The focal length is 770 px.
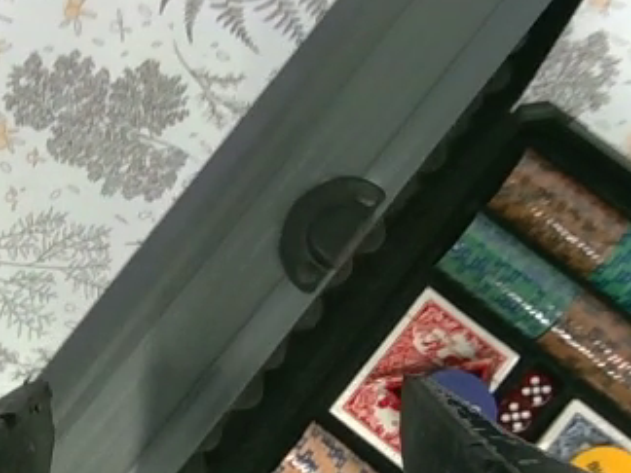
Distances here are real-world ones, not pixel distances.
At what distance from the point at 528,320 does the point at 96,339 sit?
0.926ft

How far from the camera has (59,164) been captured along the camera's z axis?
0.48 m

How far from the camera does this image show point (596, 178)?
17.05 inches

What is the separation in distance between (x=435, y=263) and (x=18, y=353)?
0.26 meters

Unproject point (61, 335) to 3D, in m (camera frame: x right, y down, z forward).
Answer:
(-0.159, 0.062, 0.460)

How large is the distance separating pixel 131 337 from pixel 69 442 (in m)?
0.03

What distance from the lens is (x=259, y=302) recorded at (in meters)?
0.20

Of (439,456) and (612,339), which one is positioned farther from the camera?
(612,339)

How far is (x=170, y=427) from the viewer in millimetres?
197

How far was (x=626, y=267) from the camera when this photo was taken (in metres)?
0.43

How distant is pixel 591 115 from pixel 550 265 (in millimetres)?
107

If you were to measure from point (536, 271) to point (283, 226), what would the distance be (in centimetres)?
25.7

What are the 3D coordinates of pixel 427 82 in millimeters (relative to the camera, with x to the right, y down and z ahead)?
(29, -40, 209)

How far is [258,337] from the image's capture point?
20.0 centimetres

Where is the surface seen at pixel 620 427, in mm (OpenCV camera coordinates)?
(166, 105, 430)

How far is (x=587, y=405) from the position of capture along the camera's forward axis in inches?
17.05

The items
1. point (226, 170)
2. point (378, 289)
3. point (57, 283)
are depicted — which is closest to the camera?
point (226, 170)

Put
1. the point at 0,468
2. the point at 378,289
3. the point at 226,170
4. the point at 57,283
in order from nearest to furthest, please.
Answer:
the point at 0,468, the point at 226,170, the point at 378,289, the point at 57,283

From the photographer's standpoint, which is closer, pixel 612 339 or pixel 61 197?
pixel 612 339

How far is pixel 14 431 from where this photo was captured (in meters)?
0.12

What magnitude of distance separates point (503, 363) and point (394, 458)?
81 mm

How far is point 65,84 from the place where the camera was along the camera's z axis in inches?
19.11

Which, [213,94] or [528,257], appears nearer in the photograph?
[528,257]
